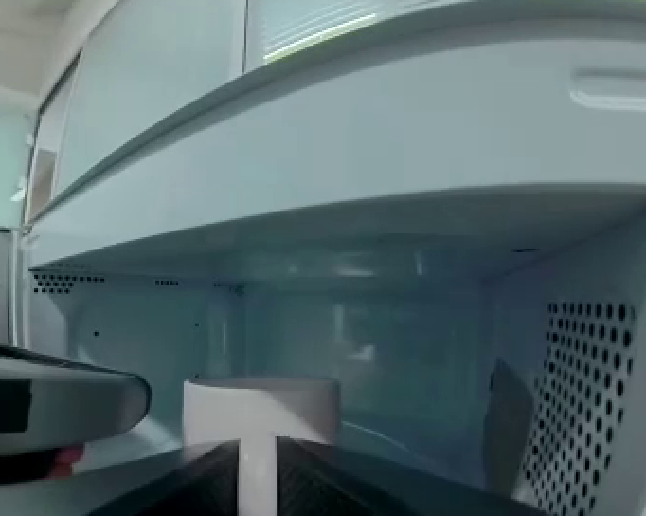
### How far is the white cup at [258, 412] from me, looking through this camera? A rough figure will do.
10 centimeters

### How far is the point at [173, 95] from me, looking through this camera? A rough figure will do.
65 centimeters

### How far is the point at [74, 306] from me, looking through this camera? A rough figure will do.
18 centimeters

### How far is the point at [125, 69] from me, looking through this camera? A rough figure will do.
84 centimeters

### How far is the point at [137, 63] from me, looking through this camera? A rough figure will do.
80 centimeters

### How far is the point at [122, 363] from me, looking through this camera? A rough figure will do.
21 centimeters

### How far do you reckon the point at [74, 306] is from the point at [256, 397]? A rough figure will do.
20 centimeters

